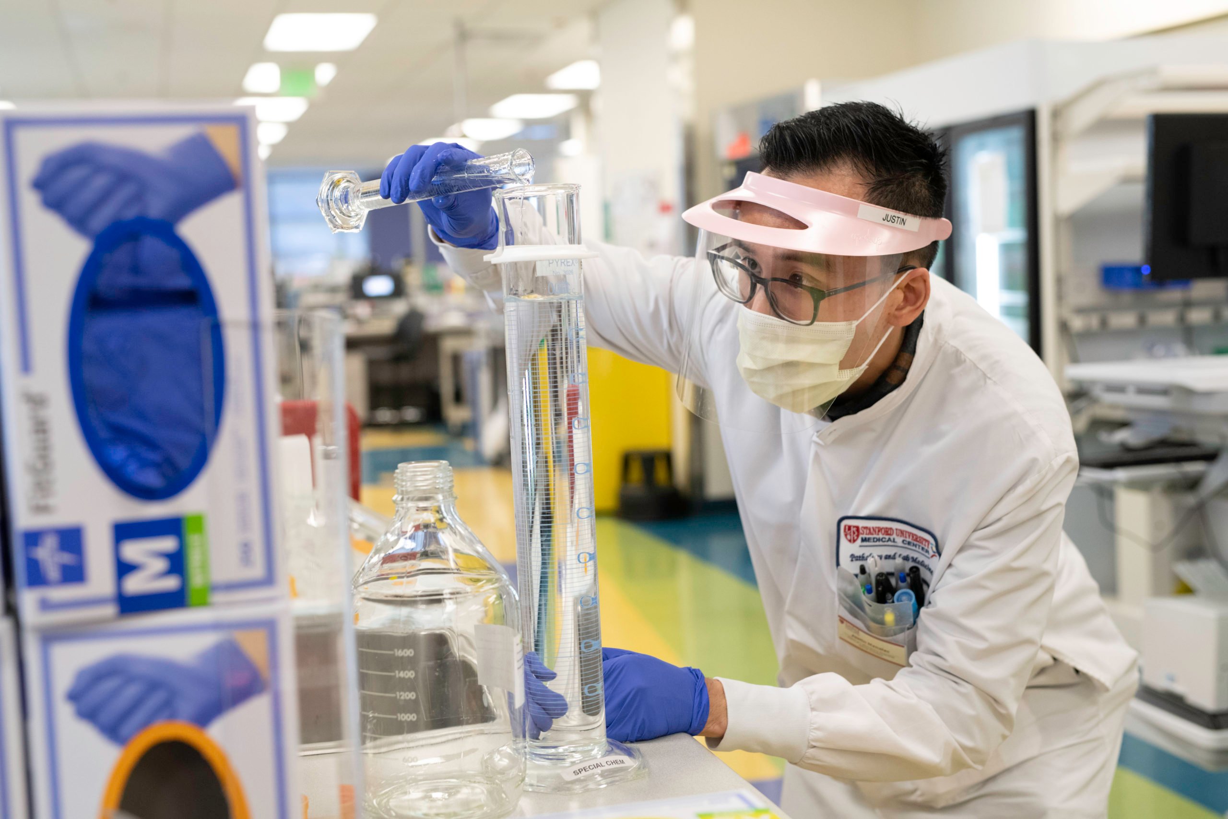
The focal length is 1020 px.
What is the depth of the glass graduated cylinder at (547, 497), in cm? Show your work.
Opposite edges: (544, 296), (568, 749)
Real span ≈ 32.4 cm
Span in the image = sqrt((568 - 544)^2 + (749 - 296)^2) = 454 px
Depth = focal length * real span / span in the image = 1020 * 32.4 / 454 = 72.8 cm
